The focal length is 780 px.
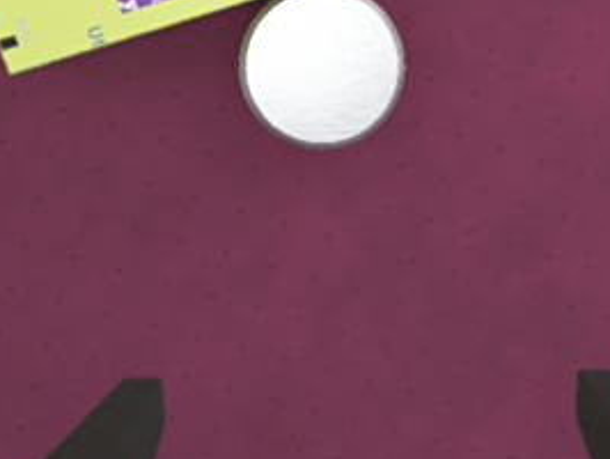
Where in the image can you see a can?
[322,65]

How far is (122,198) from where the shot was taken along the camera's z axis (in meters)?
0.44

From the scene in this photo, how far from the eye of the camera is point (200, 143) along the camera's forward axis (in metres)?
0.43

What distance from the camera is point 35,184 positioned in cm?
43.6

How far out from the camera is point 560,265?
1.531 feet

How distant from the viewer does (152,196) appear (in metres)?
0.44

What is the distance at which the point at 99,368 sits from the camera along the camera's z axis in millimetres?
471
